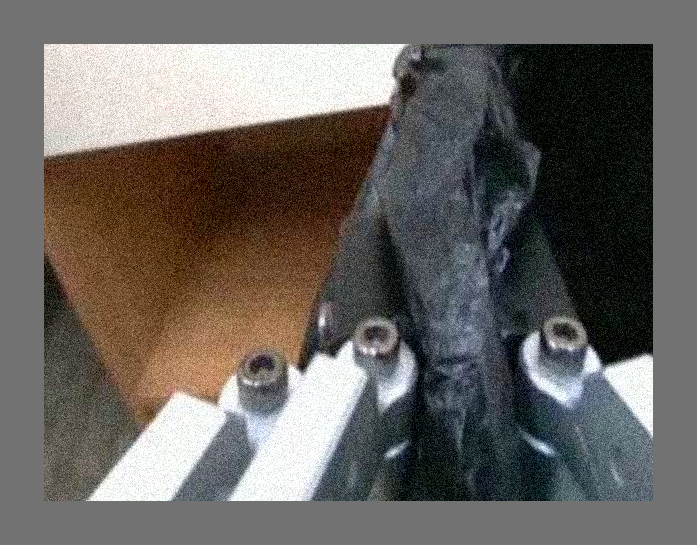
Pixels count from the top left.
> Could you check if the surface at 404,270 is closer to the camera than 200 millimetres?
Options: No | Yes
Yes
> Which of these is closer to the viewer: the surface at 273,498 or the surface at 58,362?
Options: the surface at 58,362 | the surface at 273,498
the surface at 273,498
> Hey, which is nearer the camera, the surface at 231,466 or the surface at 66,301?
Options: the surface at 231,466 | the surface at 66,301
the surface at 231,466
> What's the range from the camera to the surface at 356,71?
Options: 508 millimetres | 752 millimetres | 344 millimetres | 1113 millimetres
344 millimetres
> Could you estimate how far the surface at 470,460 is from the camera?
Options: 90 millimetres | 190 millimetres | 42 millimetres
90 millimetres
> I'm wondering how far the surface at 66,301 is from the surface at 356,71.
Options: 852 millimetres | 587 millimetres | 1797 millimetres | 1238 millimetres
587 millimetres
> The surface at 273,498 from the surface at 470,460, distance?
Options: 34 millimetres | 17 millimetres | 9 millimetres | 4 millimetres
34 millimetres
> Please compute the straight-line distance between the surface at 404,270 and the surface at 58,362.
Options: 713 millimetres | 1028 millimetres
713 millimetres
